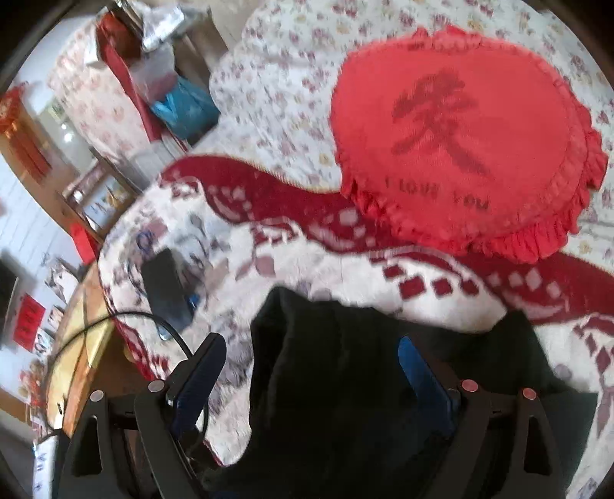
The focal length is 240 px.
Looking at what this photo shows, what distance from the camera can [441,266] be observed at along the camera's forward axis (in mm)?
235

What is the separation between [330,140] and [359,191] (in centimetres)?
15.6

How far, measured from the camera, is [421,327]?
7.44 inches

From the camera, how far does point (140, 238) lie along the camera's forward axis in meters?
0.41

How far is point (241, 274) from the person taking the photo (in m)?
0.36

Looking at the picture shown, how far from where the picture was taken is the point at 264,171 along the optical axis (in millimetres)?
462

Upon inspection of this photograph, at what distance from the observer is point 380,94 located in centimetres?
22.9

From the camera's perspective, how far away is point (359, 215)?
1.078ft

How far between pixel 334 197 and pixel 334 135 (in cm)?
10.8

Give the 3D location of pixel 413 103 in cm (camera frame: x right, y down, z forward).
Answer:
(12.2, -19.7, 20.3)

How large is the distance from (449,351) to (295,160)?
475 mm

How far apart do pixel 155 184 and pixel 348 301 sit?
0.64 m

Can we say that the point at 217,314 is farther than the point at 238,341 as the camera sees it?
Yes

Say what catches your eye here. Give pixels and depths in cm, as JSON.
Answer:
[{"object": "black phone", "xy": [165, 288], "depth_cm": 36.3}, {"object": "flowered quilt", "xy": [276, 88], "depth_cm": 43.5}, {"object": "blue bag", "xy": [184, 107], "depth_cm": 63.5}, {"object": "red heart-shaped cushion", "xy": [460, 146], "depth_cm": 19.0}]

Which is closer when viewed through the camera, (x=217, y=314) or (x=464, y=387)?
(x=464, y=387)

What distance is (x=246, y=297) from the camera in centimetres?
31.8

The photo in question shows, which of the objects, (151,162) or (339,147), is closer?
(339,147)

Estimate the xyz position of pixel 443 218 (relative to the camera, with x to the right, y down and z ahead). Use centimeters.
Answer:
(15.9, -6.3, 24.3)
